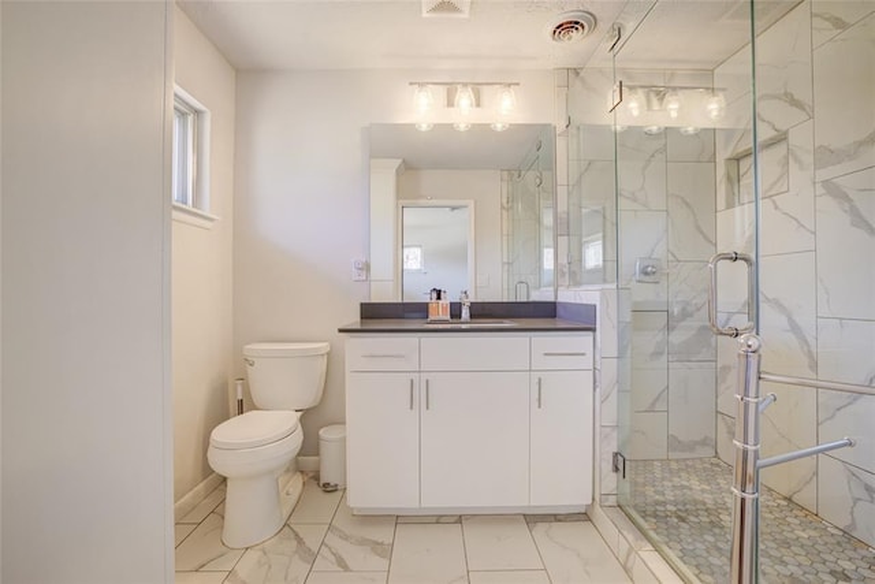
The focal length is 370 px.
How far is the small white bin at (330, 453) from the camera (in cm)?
195.7
